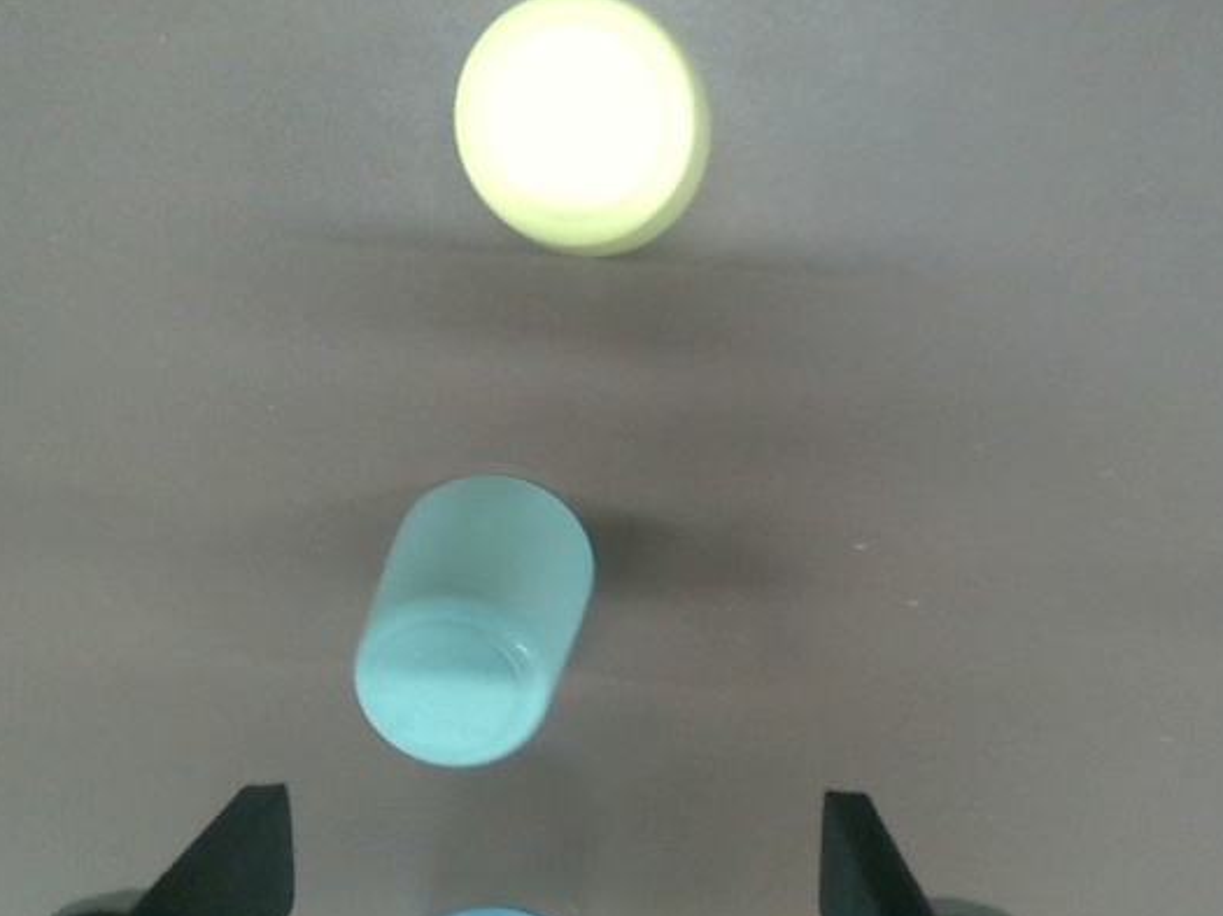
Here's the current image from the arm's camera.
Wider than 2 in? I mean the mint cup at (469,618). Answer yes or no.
yes

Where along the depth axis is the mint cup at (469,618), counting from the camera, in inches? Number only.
9.7

